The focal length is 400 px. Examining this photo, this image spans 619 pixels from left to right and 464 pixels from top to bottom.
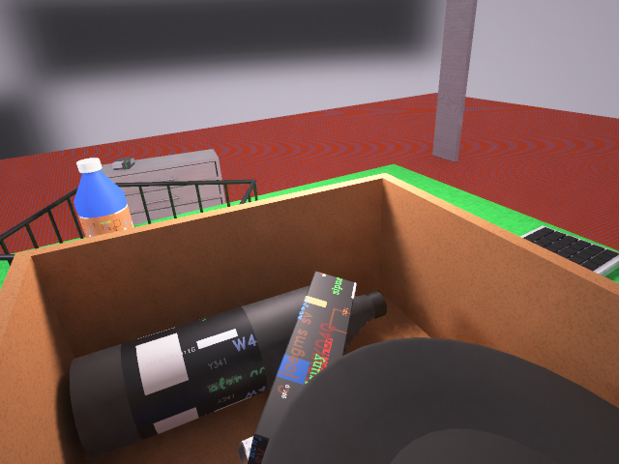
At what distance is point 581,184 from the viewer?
7.979ft

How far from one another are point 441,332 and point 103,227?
19.20 inches

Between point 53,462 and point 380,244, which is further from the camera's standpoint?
point 380,244

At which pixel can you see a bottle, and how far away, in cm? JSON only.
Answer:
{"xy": [189, 370], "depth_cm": 34.7}

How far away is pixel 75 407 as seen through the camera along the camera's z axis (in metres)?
0.317

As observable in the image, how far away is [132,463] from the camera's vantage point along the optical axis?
352 mm

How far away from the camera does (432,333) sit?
1.530ft

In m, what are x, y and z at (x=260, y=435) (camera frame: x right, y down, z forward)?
(-0.028, 0.117, 0.227)

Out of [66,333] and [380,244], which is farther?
[380,244]

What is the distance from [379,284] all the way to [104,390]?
35.6cm

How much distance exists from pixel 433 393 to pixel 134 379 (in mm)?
241

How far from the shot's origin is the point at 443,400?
24.9cm

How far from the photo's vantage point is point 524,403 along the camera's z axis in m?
0.256

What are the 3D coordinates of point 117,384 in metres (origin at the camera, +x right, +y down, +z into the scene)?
(-0.160, 0.127, 0.330)

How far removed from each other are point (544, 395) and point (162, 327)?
36.2cm

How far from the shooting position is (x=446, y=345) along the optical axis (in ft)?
0.900

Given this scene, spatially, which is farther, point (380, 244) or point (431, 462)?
point (380, 244)

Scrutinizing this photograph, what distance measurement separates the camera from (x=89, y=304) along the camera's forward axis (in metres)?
0.394
